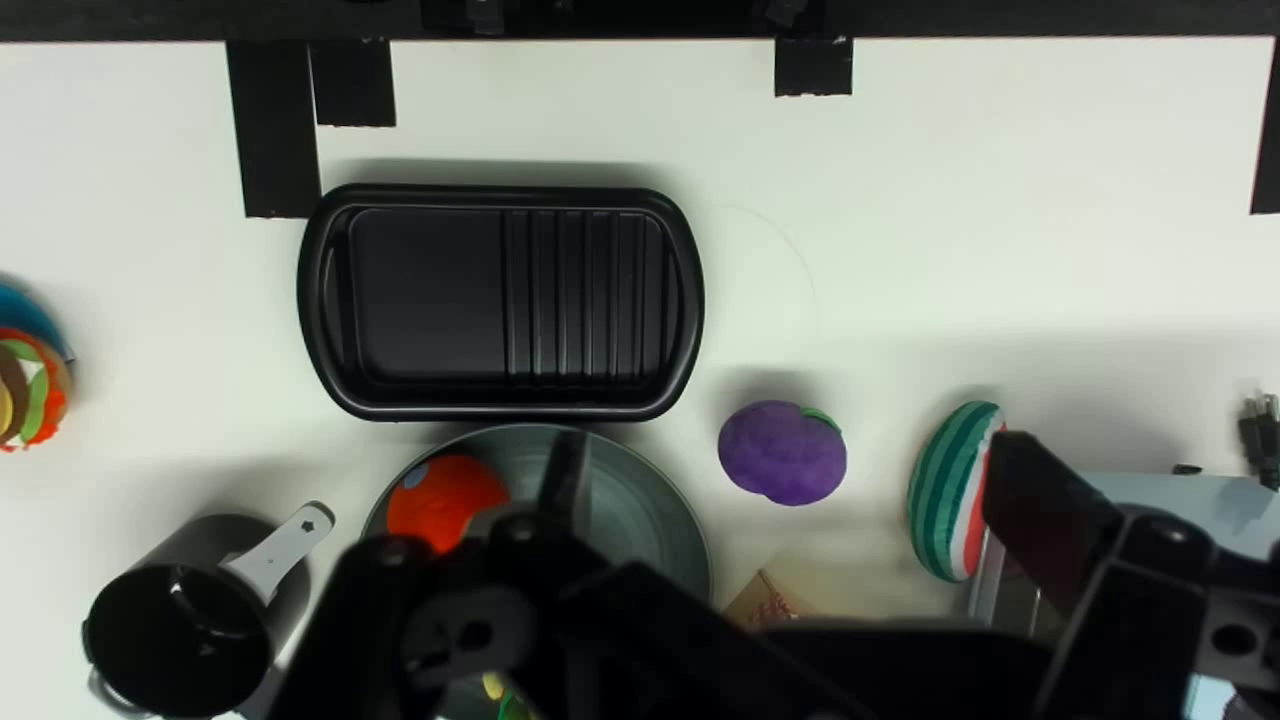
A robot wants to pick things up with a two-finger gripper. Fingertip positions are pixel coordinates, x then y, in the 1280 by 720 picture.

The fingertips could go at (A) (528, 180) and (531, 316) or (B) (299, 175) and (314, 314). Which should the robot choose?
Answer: A

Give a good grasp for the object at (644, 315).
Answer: [[506, 179], [509, 316]]

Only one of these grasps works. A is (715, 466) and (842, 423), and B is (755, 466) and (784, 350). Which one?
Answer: A

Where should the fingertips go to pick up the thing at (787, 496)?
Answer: [[761, 504], [795, 392]]

